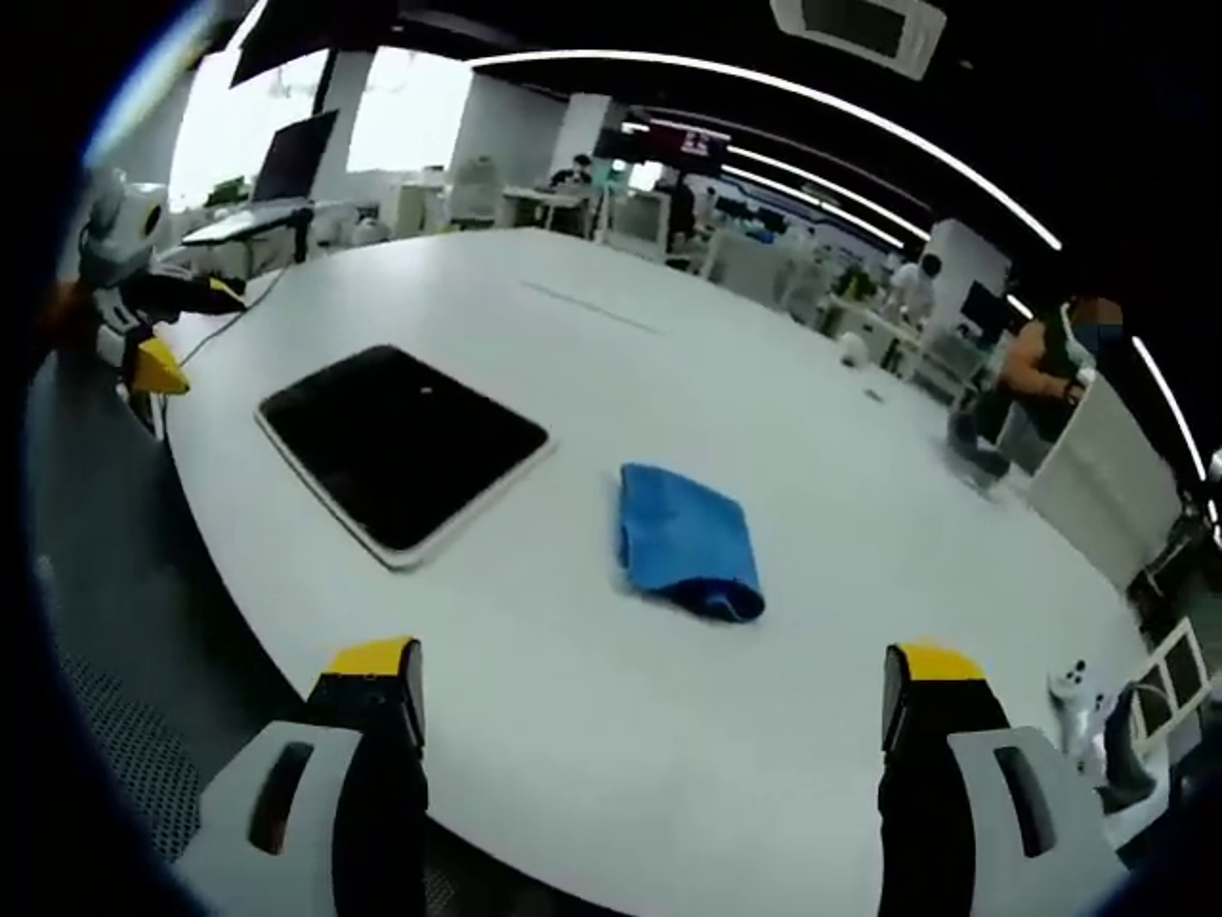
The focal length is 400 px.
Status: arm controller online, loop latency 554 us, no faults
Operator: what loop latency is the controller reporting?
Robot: 554 us
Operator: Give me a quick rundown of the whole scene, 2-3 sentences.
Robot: A wrist camera looks across a white table with a folded blue cloth and a black panel with a pale rim on it. Two gripper fingers with yellow tips show at the bottom, and part of another robot arm is at the left. Behind the table is an office with desks, chairs, screens, people and strip lights on a dark ceiling.
Operator: Would you say the folded blue cloth seen at <688, 541> is wider than 70 millimeters? Return a boolean.
Robot: true
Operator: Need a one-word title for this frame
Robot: Workspace
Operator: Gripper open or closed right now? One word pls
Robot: Open
Operator: Along the viewing direction, how far away is the folded blue cloth seen at <688, 541> (mm)? Roughly is fine.
Robot: 238 millimeters
